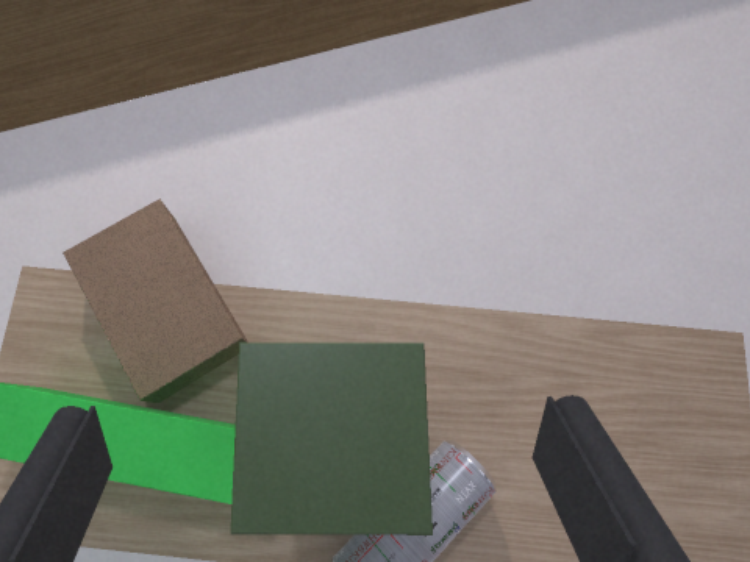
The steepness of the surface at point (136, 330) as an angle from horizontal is 0°.
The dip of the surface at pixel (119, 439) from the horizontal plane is 0°.
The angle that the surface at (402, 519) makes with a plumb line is 90°.
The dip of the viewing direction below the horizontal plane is 74°.
